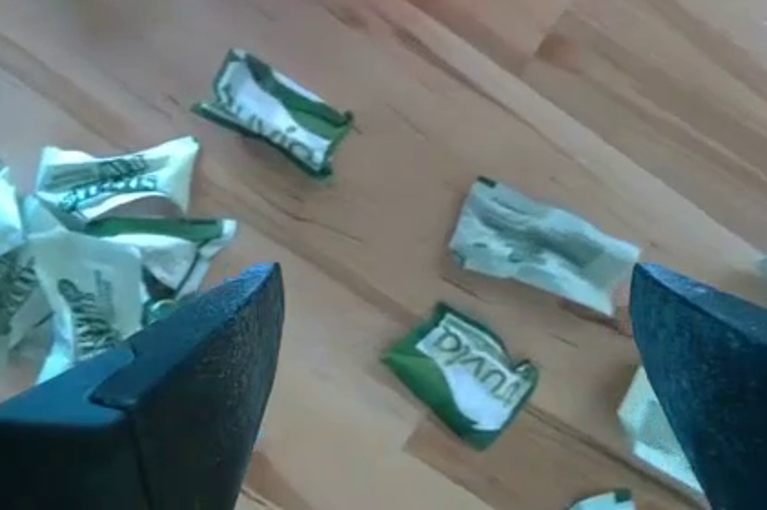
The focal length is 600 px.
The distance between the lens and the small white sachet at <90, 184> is 0.19 m.
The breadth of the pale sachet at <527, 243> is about 0.03 m.
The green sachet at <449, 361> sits 0.21 m from the camera.
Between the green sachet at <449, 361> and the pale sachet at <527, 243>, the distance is 0.05 m.
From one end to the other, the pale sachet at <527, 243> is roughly 0.06 m.
